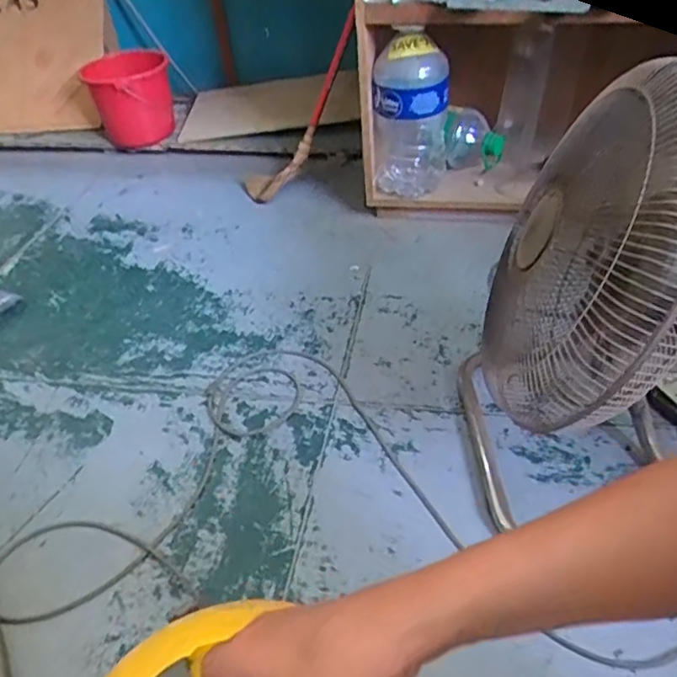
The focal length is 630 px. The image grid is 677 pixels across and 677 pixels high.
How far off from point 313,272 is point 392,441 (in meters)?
0.51

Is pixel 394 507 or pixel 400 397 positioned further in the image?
pixel 400 397

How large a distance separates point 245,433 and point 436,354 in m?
0.40

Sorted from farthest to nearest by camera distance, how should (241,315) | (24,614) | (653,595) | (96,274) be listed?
1. (96,274)
2. (241,315)
3. (24,614)
4. (653,595)

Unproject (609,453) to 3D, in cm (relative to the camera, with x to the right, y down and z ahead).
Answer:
(42.8, 18.2, 98.9)

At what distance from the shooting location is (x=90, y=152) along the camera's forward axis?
206.8cm

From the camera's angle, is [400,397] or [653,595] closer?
[653,595]

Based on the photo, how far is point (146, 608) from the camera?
846 millimetres

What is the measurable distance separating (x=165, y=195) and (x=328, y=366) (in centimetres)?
89.7

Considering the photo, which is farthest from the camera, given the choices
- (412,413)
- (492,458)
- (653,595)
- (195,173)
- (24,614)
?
(195,173)

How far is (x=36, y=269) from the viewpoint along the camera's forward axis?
60.46 inches

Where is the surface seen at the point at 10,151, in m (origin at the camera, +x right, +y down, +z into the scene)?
(-1.073, -0.613, 2.046)

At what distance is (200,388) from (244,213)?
26.09 inches

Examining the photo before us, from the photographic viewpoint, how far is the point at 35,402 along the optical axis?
1.18m

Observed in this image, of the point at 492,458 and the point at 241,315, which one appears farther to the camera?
the point at 241,315

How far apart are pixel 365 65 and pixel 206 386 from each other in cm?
79.9

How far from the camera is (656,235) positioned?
59.0 centimetres

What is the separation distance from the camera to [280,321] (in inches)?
51.90

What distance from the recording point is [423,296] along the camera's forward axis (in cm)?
132.7

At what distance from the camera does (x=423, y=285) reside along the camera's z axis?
4.421ft

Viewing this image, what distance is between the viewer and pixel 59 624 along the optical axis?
0.84 metres

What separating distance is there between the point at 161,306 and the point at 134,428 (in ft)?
1.17

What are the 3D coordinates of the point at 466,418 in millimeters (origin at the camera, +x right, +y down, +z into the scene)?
(217, 136, 1056)
